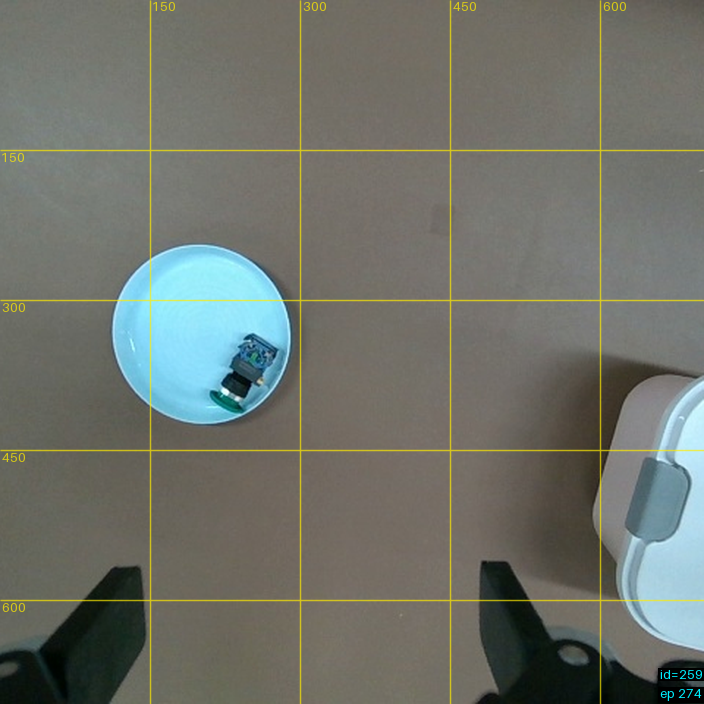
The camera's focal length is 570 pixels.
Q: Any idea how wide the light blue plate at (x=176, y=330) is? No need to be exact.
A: 187 mm wide.
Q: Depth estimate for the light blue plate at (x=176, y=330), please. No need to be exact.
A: The light blue plate at (x=176, y=330) sits about 597 mm away.
